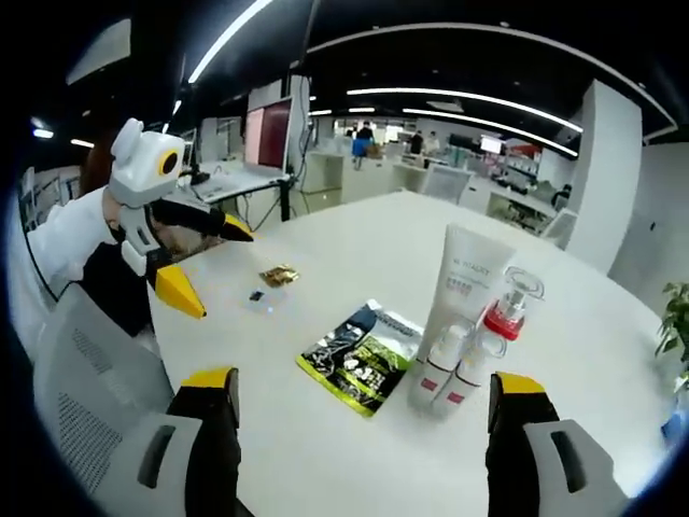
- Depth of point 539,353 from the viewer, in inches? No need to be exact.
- around 11 inches
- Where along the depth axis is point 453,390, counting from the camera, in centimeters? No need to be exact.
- around 17 centimeters
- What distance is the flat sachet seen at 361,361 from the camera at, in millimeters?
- around 268 millimeters
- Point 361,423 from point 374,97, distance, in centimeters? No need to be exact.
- around 571 centimeters
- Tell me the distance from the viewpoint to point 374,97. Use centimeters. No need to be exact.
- around 415 centimeters
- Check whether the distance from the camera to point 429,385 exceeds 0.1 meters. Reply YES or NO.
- YES
